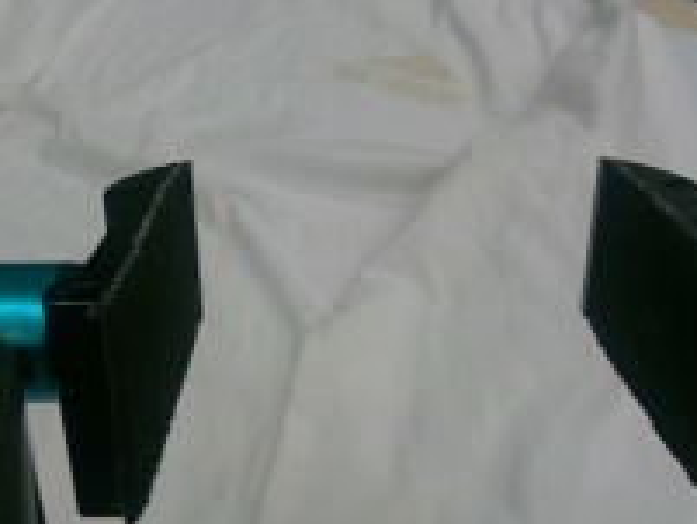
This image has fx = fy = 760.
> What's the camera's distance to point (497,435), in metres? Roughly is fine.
0.23 m
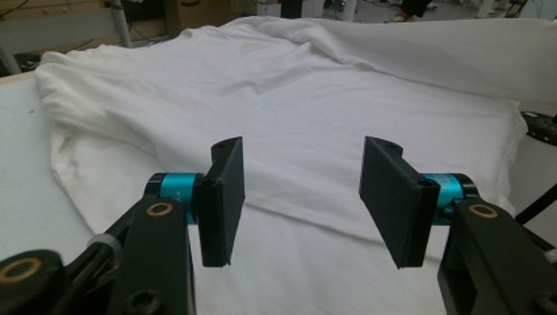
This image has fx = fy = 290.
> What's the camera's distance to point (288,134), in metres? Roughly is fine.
0.30 m
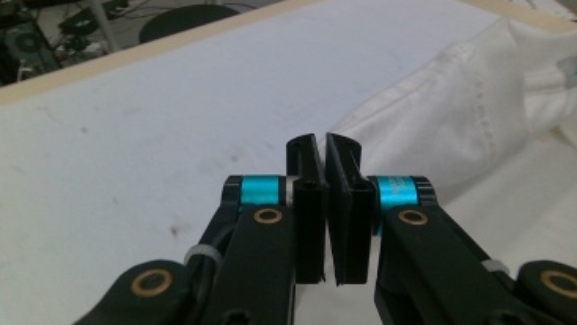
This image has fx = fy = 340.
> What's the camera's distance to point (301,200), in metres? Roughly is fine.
0.08 m
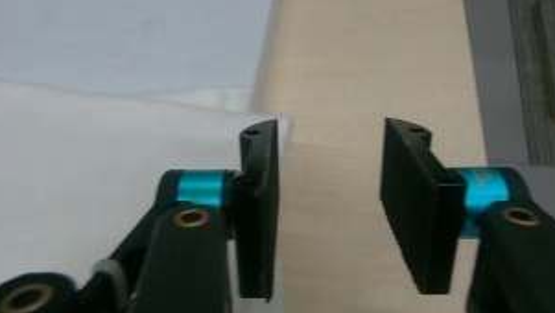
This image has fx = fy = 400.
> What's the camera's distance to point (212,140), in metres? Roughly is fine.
0.17 m
